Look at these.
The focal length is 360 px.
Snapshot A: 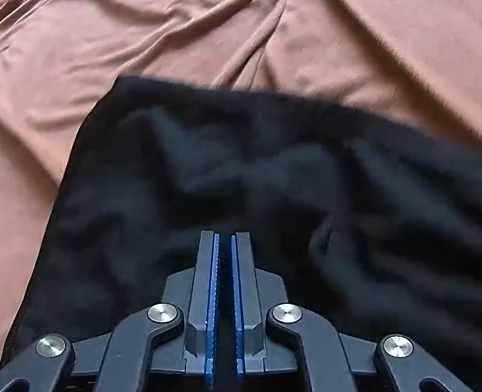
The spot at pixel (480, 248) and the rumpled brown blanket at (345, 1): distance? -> ~0.17 m.
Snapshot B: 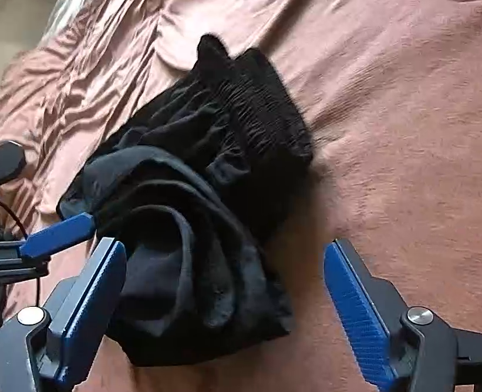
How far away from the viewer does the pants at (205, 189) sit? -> ~0.20 m.
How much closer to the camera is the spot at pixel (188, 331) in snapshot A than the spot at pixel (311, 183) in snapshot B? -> 0.14 m.
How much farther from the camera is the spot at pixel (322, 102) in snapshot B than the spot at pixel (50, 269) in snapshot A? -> 0.04 m.
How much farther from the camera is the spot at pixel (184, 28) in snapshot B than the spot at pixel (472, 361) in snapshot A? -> 0.32 m.
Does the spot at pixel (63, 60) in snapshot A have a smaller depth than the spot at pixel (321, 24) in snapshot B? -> No.
